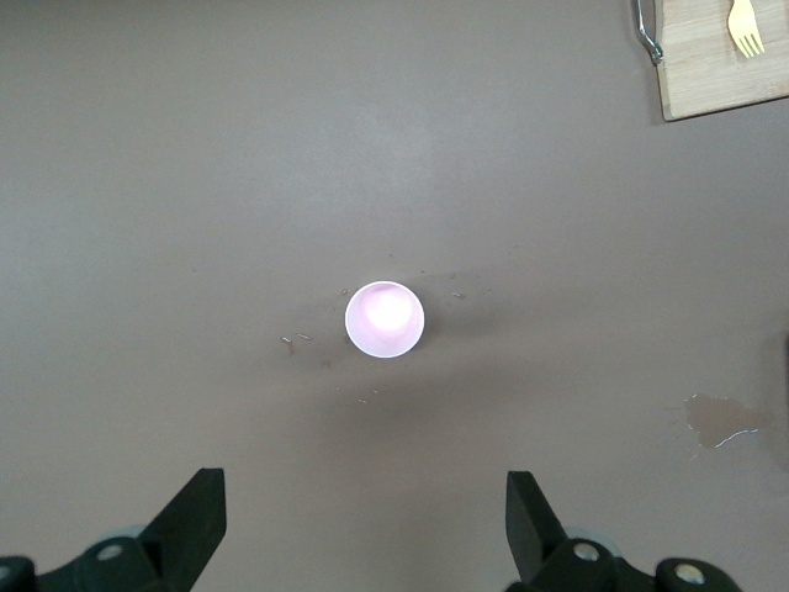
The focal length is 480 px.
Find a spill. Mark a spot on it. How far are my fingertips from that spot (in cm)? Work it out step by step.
Where the fingertips would meet: at (368, 482), depth ≈ 16.4 cm
Spill: at (719, 419), depth ≈ 56.6 cm
Forward = object depth - fingertip depth = 56.6 - 16.4 = 40.2 cm
Right of the fingertips ≈ 39.4 cm
Down from the fingertips ≈ 7.9 cm
Total distance = √(forward² + right² + down²) = √(40.2² + 39.4² + 7.9²) = 56.8 cm
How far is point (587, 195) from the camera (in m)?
0.528
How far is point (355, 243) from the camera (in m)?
0.540
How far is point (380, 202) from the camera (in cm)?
53.2
